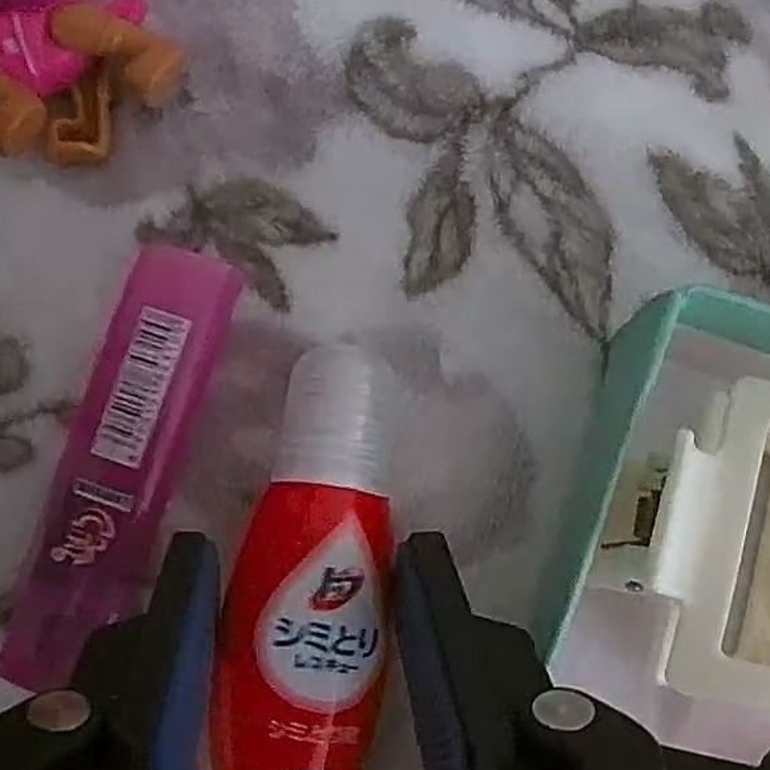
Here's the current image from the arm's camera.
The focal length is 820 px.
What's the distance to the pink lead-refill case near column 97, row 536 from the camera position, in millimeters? 129
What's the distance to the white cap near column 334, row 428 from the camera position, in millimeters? 127
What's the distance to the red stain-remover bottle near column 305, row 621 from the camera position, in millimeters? 109
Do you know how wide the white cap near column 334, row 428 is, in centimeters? 1.7
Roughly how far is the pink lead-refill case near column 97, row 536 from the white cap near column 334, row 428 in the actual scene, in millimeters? 43
